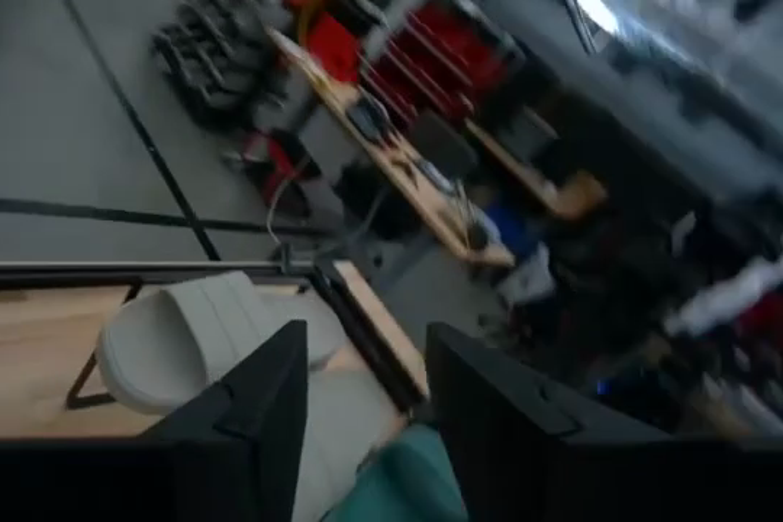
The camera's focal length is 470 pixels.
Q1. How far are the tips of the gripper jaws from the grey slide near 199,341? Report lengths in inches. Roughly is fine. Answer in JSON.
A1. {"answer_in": 10}

